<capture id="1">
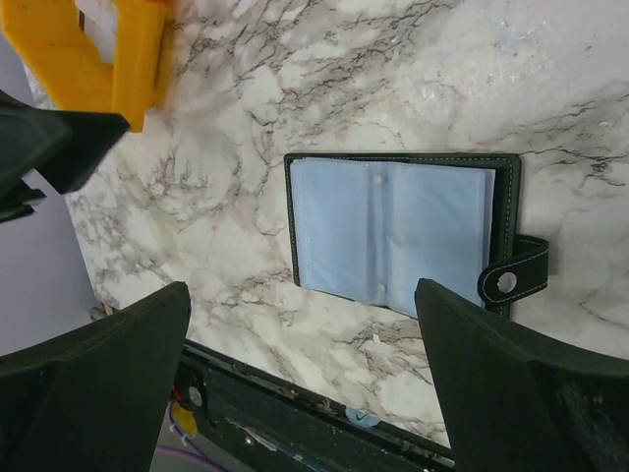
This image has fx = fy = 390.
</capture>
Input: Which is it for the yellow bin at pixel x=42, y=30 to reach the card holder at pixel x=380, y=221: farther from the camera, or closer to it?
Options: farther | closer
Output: closer
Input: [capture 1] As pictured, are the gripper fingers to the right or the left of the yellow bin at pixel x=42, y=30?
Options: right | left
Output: right
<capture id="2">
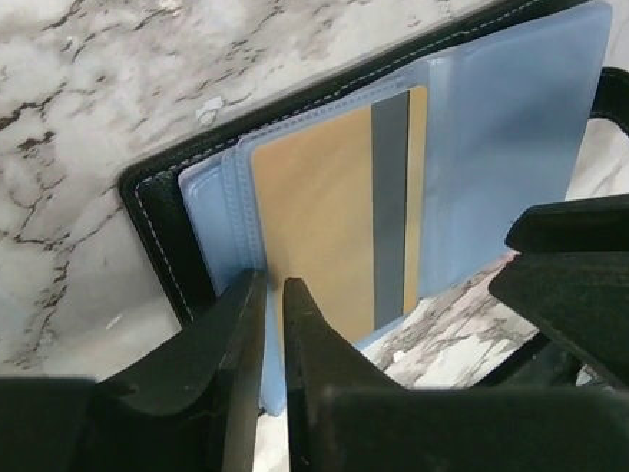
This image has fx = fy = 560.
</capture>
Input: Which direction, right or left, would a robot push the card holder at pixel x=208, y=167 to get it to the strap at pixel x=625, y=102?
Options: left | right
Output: right
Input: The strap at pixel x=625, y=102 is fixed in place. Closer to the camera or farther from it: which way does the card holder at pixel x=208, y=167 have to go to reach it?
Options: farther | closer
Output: farther
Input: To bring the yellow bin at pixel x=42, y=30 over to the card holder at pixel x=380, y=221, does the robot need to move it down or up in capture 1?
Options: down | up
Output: down
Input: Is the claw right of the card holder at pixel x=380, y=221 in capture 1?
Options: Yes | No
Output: No
